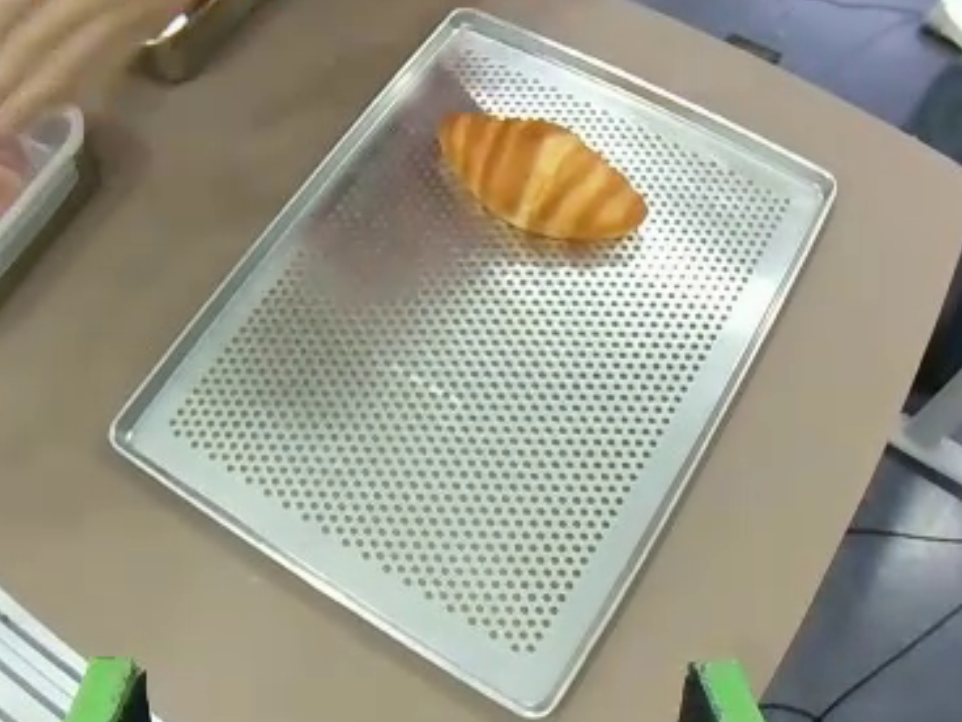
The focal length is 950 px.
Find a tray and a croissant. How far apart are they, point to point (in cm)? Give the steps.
Tray: at (456, 412), depth ≈ 55.5 cm
Croissant: at (526, 168), depth ≈ 56.4 cm
Gap in the image plane ≈ 15.4 cm
Depth gap = 56.4 − 55.5 = 0.9 cm
Distance = √(gap in the image plane² + depth gap²) = √(15.4² + 0.9²) = 15.4 cm
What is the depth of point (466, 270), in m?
0.59
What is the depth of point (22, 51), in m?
0.40
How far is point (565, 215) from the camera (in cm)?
56.9
